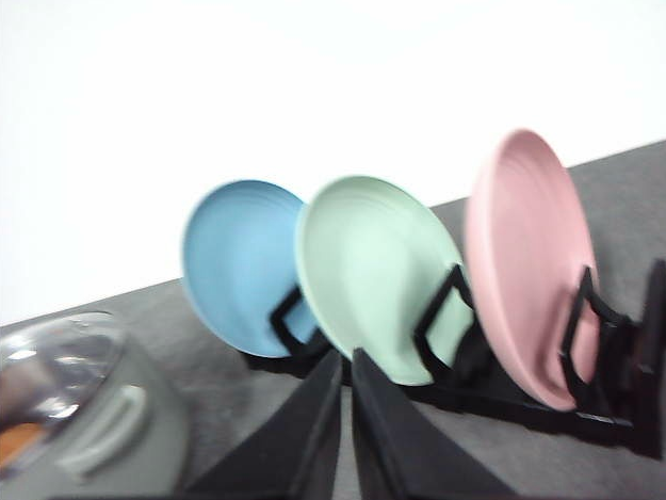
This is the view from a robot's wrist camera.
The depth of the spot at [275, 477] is 71mm.
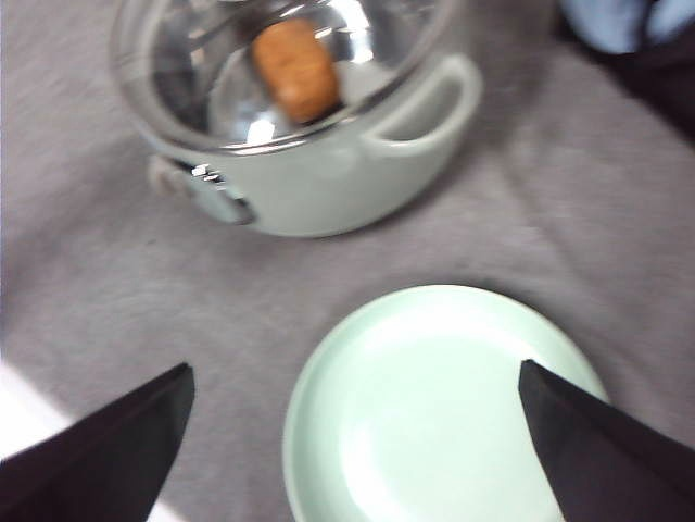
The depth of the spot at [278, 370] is 371mm.
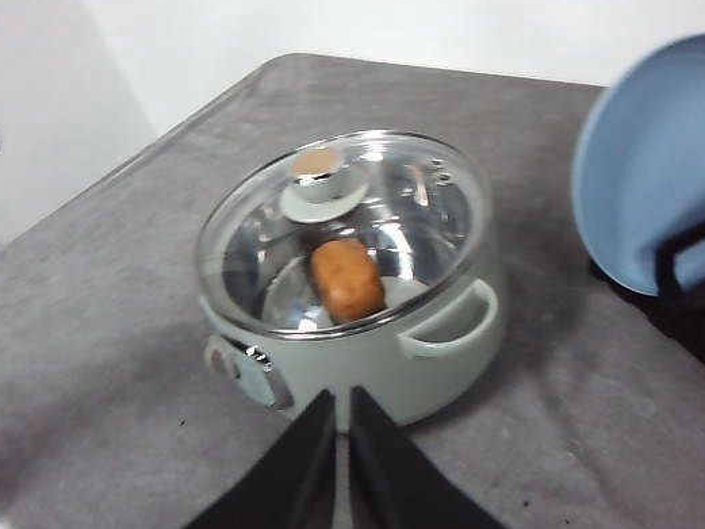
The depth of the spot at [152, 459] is 527mm.
